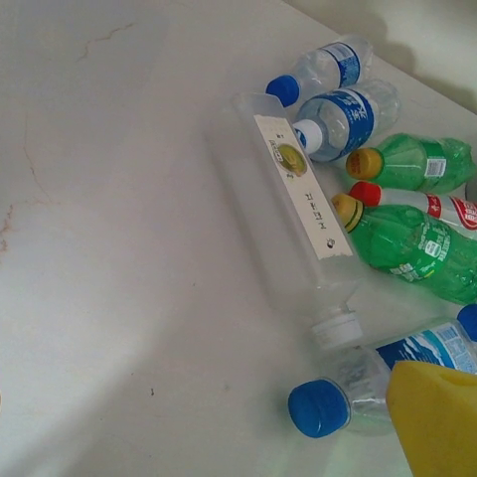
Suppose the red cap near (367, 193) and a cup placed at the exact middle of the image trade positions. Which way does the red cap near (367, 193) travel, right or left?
Left

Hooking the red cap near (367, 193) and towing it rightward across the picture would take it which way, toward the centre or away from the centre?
Away from the centre

